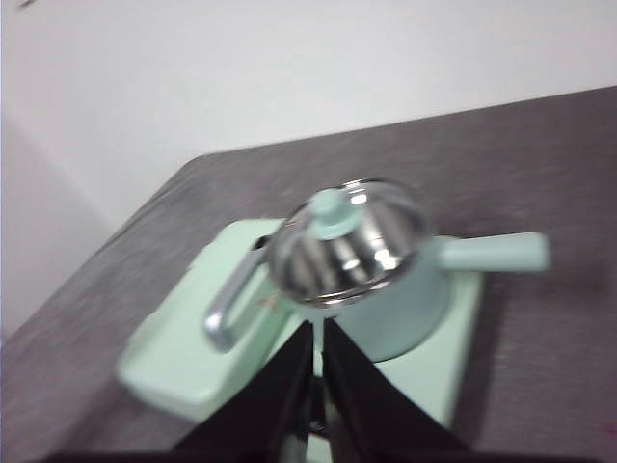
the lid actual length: 14.7cm
